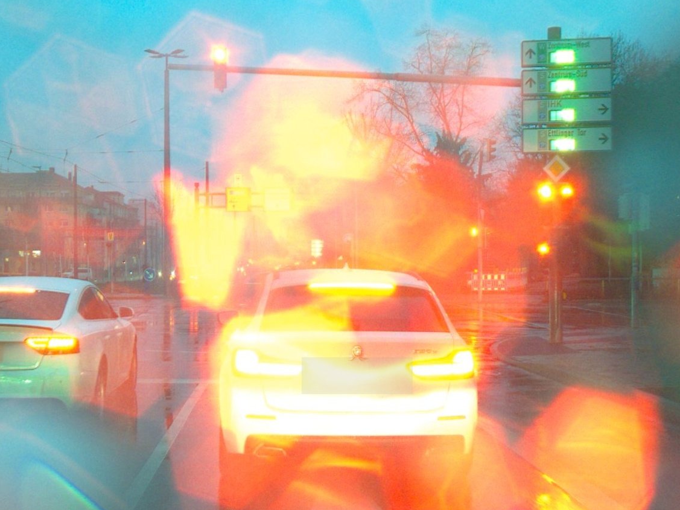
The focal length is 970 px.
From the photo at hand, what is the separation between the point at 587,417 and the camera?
239 inches

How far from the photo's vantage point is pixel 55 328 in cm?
853

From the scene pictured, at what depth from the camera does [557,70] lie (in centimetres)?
1997

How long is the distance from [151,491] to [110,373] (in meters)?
2.75

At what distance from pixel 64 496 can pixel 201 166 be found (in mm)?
64716

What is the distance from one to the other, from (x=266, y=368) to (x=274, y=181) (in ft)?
220

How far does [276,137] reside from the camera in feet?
238

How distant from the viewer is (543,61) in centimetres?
1999

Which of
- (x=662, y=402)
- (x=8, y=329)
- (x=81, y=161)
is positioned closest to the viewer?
(x=8, y=329)

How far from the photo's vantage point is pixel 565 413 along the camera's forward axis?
6172 mm

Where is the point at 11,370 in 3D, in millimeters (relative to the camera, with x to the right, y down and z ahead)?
(-2858, 952, 8363)

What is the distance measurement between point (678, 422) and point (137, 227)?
4444cm

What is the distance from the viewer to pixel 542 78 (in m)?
20.0

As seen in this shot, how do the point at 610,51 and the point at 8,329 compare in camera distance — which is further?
the point at 610,51

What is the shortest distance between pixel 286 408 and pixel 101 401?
10.1 feet

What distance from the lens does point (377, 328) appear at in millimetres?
6212

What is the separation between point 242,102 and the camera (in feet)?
236

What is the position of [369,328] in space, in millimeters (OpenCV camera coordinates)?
(188, 451, 6240)

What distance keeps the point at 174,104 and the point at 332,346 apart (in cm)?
6712

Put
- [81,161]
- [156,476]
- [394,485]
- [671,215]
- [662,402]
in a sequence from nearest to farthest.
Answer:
[394,485] < [156,476] < [662,402] < [671,215] < [81,161]

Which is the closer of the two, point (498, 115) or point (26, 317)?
point (26, 317)

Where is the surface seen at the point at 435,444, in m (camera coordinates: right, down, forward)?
(0.60, 1.15, 6.18)

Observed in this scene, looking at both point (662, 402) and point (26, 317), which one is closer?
point (26, 317)
